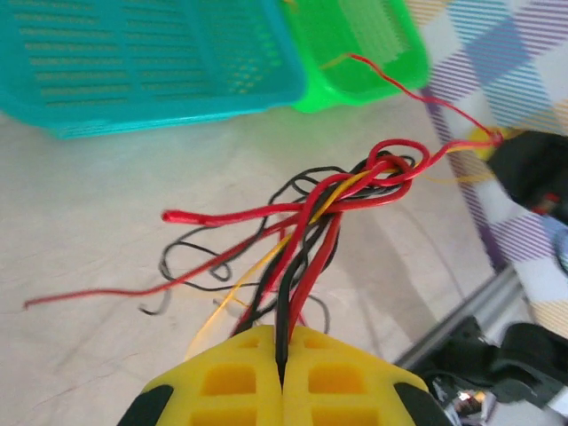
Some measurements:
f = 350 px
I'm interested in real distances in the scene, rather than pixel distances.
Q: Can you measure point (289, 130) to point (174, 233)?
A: It's about 21.3 centimeters.
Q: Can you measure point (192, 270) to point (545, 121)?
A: It's about 65.5 centimeters.
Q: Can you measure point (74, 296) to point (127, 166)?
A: It's about 12.8 centimeters.
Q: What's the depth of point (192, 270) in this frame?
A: It's 34.3 centimeters away.
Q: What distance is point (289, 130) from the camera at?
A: Roughly 46.4 centimeters from the viewpoint.
